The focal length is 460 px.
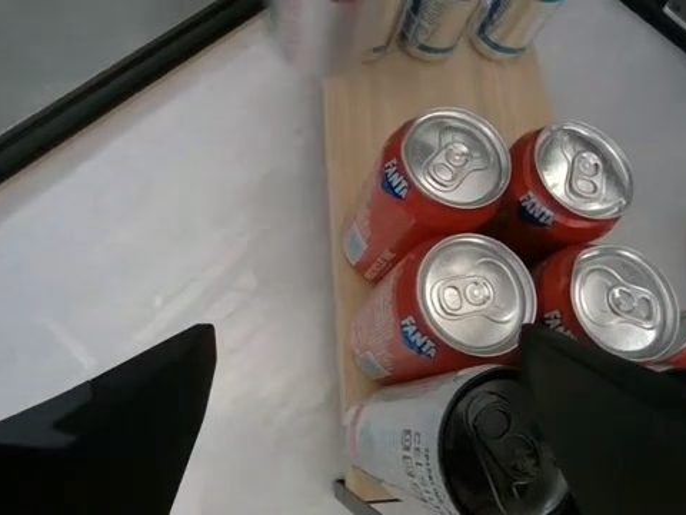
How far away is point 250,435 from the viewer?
314mm

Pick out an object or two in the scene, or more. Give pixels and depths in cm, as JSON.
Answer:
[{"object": "red cans", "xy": [466, 292], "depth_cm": 20.0}]

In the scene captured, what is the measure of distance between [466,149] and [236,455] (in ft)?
0.79

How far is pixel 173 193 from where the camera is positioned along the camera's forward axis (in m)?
0.36

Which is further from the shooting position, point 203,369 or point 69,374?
point 69,374

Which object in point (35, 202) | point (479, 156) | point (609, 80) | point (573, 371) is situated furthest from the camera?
point (609, 80)

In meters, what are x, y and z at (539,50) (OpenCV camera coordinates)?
(0.202, -0.213, 0.487)

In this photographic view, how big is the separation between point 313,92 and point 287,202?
4.43 inches

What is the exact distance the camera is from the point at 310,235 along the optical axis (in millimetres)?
370

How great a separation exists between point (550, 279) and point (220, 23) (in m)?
0.36

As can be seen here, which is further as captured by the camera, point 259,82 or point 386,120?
point 259,82

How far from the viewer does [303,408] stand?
0.33 metres

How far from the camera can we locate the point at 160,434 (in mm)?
77

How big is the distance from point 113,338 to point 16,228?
0.11 metres

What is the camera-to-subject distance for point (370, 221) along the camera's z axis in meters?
0.26

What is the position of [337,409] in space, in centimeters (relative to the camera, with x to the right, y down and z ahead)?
(-0.4, 10.9, 33.1)

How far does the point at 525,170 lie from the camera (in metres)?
0.23

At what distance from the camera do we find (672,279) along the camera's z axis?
16.86 inches
